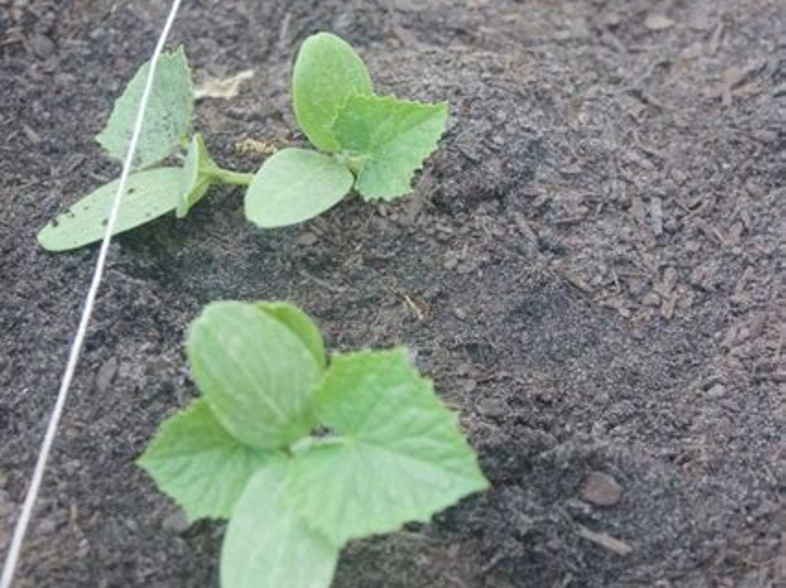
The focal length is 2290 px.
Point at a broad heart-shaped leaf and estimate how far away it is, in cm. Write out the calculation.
Position in the image: (381, 450)
Endpoints: (344, 544), (404, 351)
Apparent span = sqrt((404 - 344)^2 + (544 - 351)^2) = 202 px
Physical span ≈ 6.2 cm
Distance = focal length * physical span / apparent span = 2290 * 6.2 / 202 = 70.3 cm
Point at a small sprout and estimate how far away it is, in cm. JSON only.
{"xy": [301, 459], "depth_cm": 71.7}
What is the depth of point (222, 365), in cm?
70.7
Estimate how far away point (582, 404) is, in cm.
79.2
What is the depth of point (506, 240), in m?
0.832
